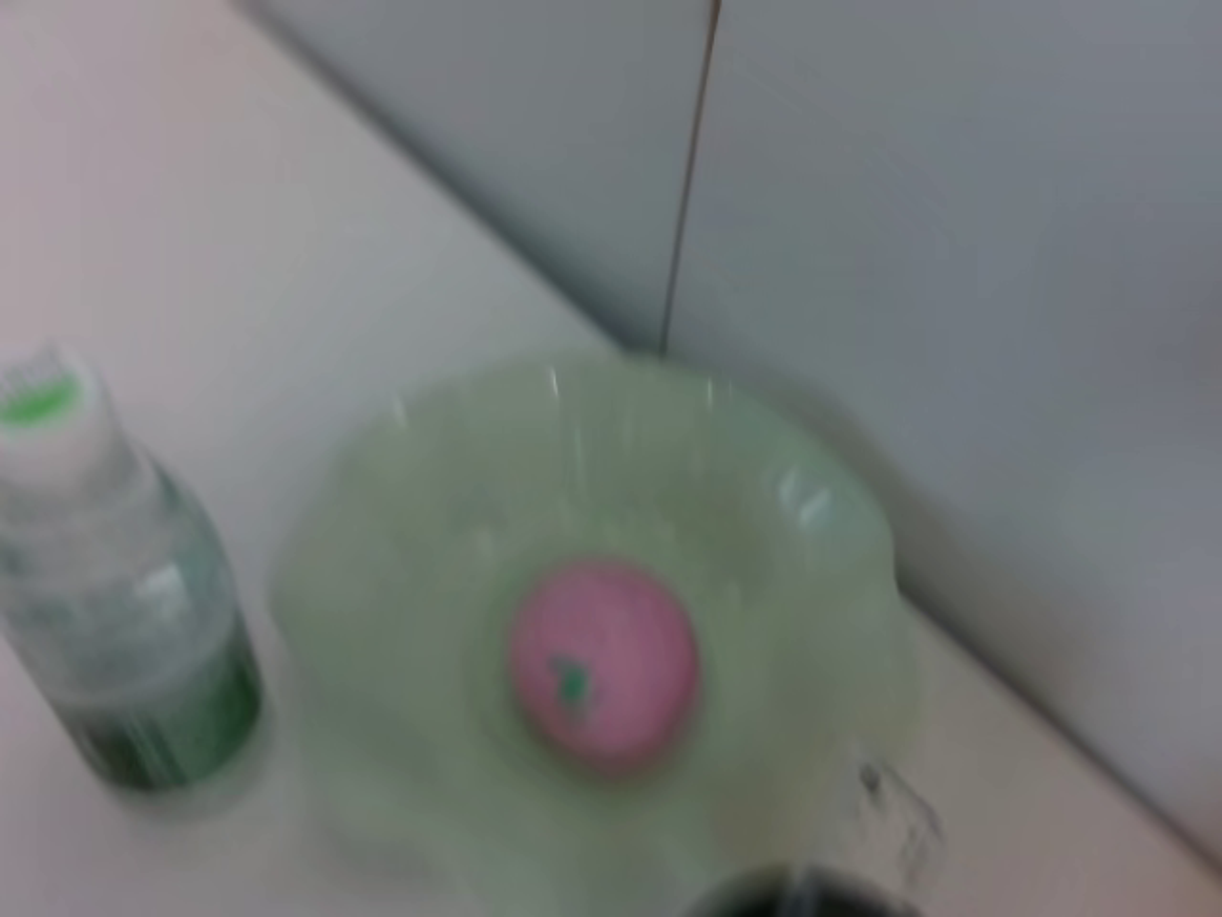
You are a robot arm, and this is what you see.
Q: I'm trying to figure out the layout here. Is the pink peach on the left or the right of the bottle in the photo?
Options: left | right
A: right
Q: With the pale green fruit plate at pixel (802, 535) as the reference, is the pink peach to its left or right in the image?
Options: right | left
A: left
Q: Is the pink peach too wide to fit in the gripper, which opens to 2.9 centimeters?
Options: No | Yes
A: Yes
